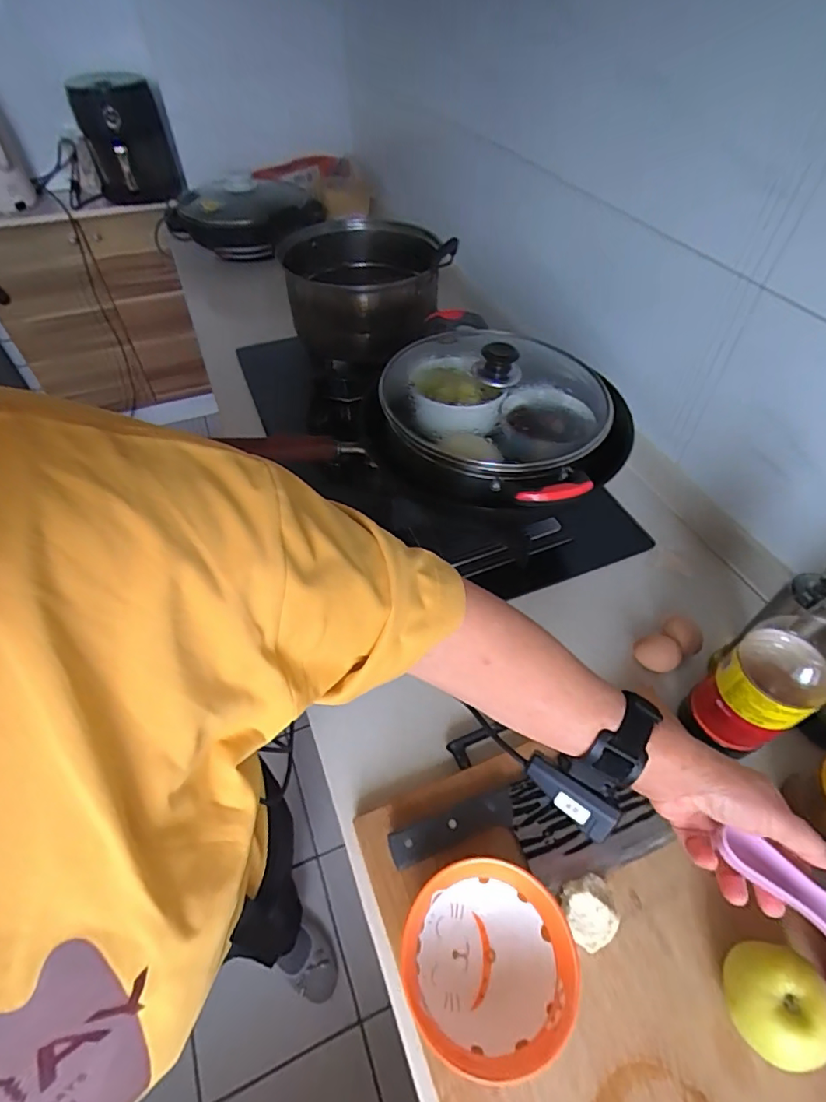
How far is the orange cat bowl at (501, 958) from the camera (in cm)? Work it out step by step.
Edges: (489, 858), (489, 1085)
Real span: about 17.2 cm
Span in the image = 1085 - 858 = 227 px
Focal length: about 510 px
Depth = focal length * real span / span in the image = 510 * 17.2 / 227 = 38.6 cm
